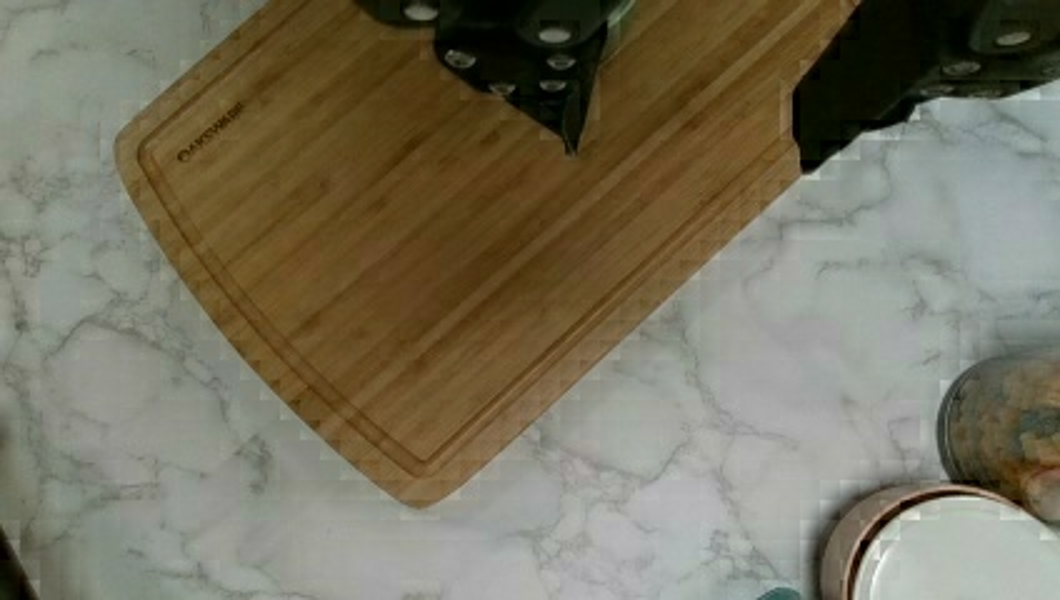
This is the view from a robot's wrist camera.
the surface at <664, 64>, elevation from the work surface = 2cm
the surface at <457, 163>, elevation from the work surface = 2cm
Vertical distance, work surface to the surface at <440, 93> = 2cm
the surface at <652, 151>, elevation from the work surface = 2cm
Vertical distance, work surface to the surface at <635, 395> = 0cm
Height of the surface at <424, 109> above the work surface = 2cm
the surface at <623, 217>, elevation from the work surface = 2cm
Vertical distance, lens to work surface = 45cm
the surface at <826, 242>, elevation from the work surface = 0cm
